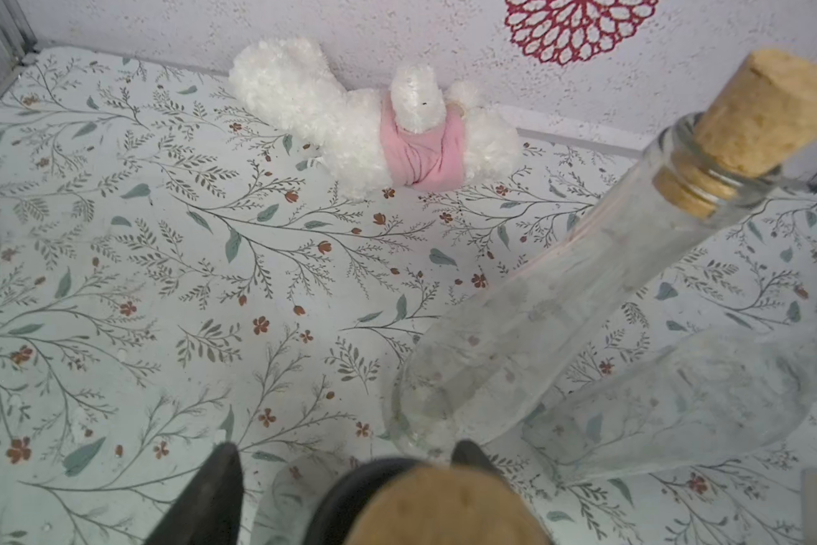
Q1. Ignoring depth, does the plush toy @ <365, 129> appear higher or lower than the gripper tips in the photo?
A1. Higher.

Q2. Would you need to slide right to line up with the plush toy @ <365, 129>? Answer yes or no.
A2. Yes.

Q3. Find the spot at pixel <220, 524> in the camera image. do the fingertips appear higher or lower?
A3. Higher.

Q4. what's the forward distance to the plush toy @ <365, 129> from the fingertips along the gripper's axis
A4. About 35.9 centimetres.

